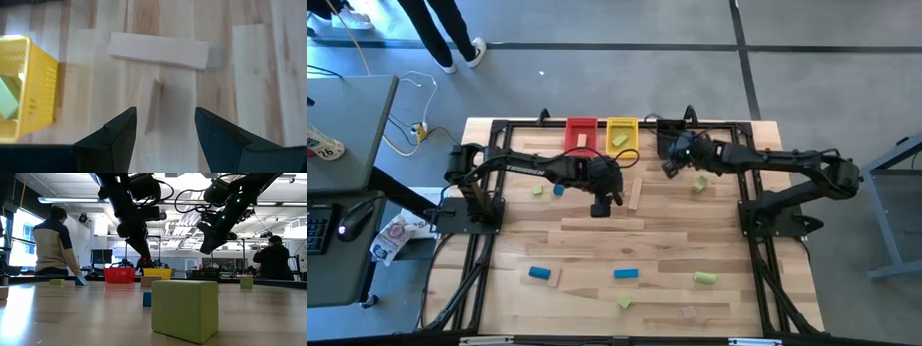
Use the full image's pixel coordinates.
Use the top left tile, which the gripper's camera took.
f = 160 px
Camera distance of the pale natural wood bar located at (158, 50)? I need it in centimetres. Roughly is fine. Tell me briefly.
The pale natural wood bar located at (158, 50) sits about 18cm away.
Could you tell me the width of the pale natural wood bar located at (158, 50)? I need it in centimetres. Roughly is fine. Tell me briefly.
Around 3cm across.
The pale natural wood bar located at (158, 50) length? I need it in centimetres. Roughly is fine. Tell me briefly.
Somewhere around 12cm.
